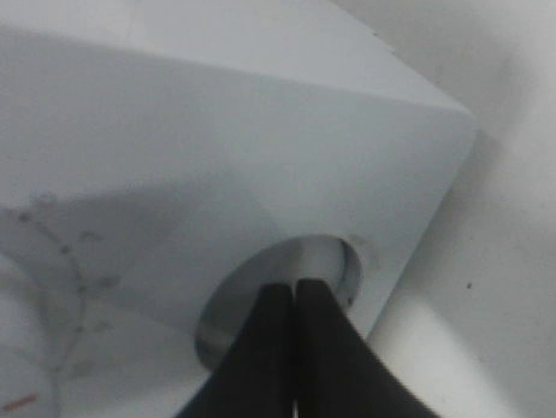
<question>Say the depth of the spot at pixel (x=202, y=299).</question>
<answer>0.105m</answer>
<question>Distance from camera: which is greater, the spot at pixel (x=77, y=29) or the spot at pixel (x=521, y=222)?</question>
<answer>the spot at pixel (x=521, y=222)</answer>
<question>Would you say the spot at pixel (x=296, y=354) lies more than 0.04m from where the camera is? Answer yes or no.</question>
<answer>yes</answer>
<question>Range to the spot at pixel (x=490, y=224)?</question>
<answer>0.138m</answer>
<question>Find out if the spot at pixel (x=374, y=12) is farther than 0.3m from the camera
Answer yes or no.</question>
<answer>no</answer>
